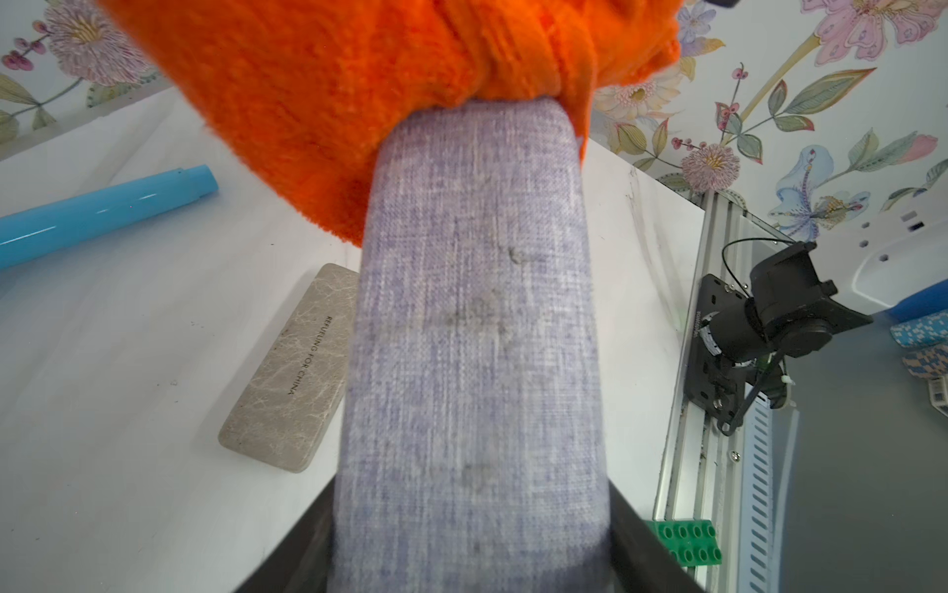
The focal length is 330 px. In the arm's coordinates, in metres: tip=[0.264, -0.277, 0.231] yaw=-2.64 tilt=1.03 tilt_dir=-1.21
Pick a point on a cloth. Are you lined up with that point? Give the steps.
Cloth: pixel (472, 485)
Going straight down, the gripper lands at: (469, 477)
Error right in the image ≈ -0.006 m
Error up in the image ≈ -0.003 m
Image right, in the arm's axes = (cos(yaw), sin(yaw)) = (cos(-2.64), sin(-2.64)) = (-0.877, -0.481)
Image up, in the arm's axes = (-sin(yaw), cos(yaw)) = (0.481, -0.877)
Move = error right × image right + error up × image up = -0.006 × (-0.877, -0.481) + (-0.003) × (0.481, -0.877) = (0.004, 0.006) m
Goal = tip + move = (0.264, -0.277) + (0.004, 0.006) = (0.268, -0.271) m
Distance to move = √(0.004² + 0.006²) = 0.007 m
Lined up (within 0.02 m)? 0.007 < 0.02, so yes
